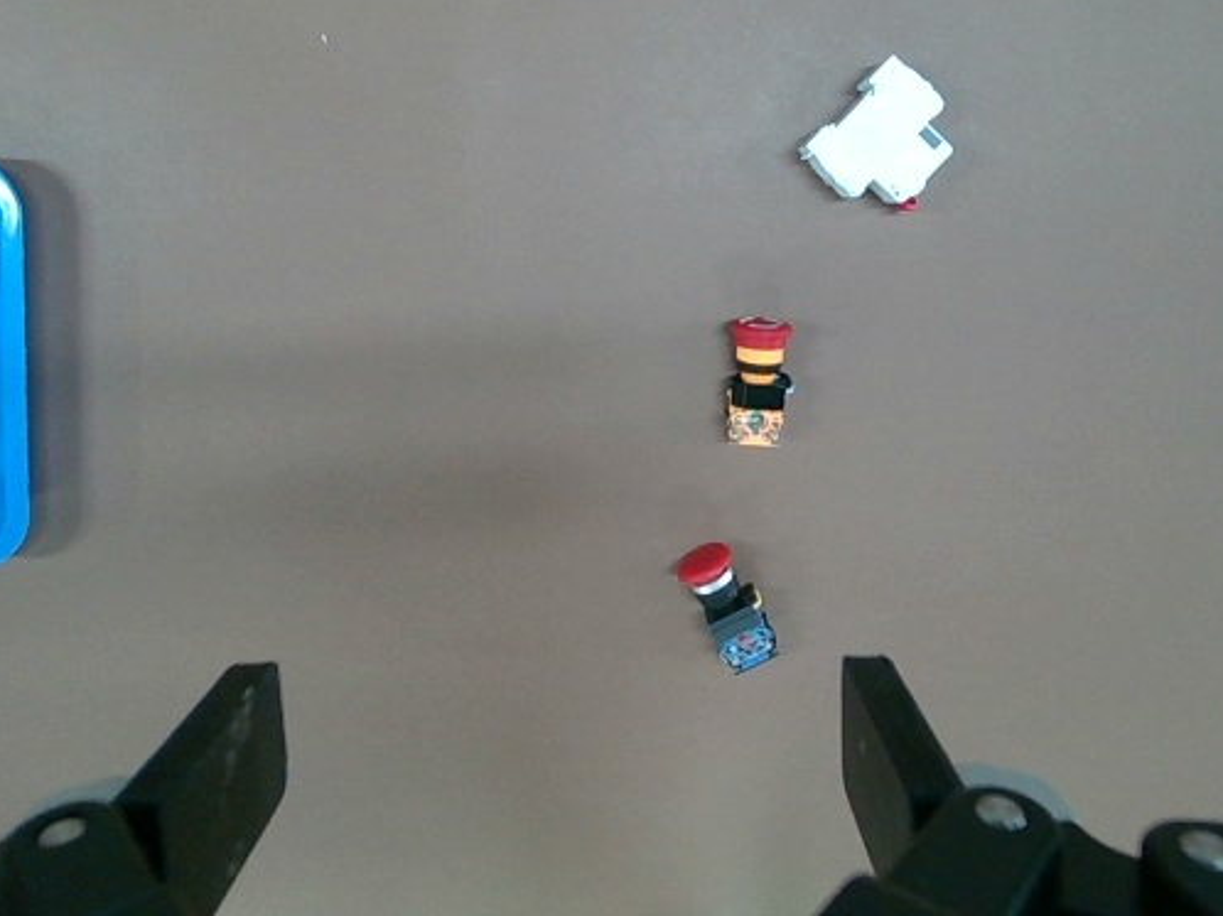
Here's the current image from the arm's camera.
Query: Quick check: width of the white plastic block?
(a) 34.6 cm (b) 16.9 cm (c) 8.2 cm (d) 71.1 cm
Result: (c)
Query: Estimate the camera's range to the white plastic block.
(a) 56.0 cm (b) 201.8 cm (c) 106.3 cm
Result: (a)
